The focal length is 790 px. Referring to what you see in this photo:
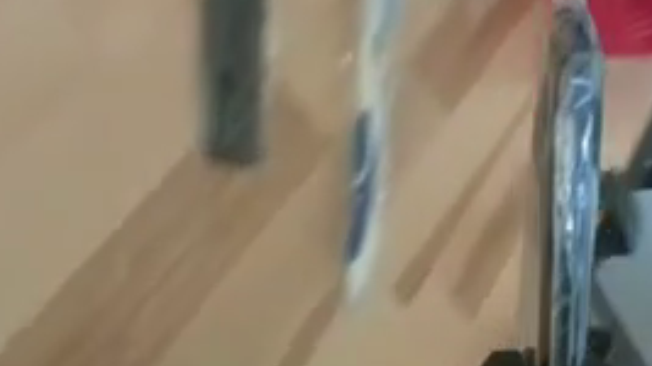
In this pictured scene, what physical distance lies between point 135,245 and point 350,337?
0.367ft

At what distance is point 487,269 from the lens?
1.440 ft

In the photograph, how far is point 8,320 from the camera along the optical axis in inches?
11.35

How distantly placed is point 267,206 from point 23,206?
9.8 cm

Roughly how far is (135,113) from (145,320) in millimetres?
79

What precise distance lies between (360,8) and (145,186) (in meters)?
0.145

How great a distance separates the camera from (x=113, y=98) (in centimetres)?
32.0

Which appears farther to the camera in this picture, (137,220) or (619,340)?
(619,340)

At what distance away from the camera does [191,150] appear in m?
0.337

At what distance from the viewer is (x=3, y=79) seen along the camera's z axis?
0.975ft

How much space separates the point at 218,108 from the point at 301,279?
0.270ft

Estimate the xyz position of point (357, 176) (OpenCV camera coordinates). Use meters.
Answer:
(0.017, -0.003, 0.388)

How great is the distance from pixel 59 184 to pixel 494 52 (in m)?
0.260

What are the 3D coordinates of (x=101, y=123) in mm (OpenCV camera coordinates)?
(-81, -21, 316)

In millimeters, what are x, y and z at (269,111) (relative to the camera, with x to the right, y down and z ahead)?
(-23, -31, 362)

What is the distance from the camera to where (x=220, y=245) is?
0.340 metres

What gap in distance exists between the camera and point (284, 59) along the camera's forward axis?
370 mm

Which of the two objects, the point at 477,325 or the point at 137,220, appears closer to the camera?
the point at 137,220

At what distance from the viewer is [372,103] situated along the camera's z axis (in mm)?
395

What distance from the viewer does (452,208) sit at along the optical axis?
427 mm
